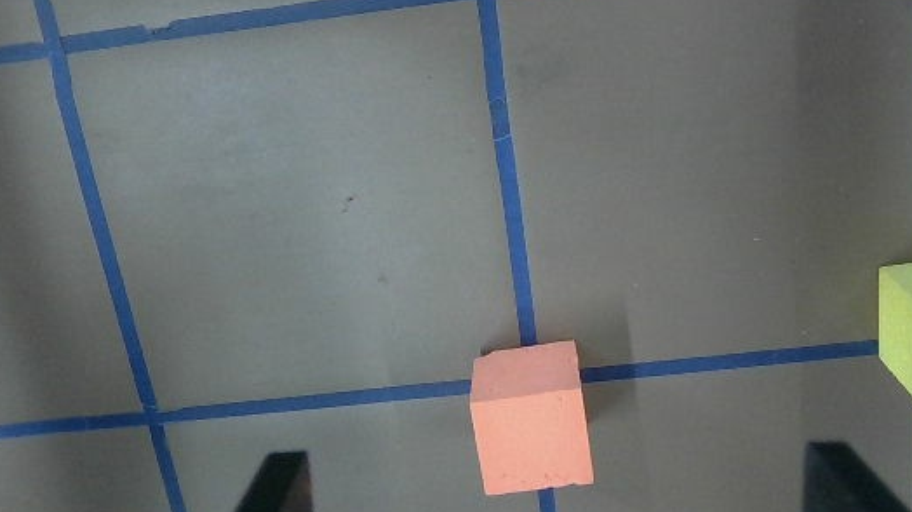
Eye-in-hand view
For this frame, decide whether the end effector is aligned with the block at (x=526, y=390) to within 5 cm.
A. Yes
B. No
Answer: B. No
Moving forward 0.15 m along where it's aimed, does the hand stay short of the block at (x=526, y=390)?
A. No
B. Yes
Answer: B. Yes
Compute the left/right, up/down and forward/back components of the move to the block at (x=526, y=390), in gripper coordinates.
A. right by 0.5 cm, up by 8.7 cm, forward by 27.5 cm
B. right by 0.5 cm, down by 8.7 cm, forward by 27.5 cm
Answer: B. right by 0.5 cm, down by 8.7 cm, forward by 27.5 cm
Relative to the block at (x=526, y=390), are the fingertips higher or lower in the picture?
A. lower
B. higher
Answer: A. lower
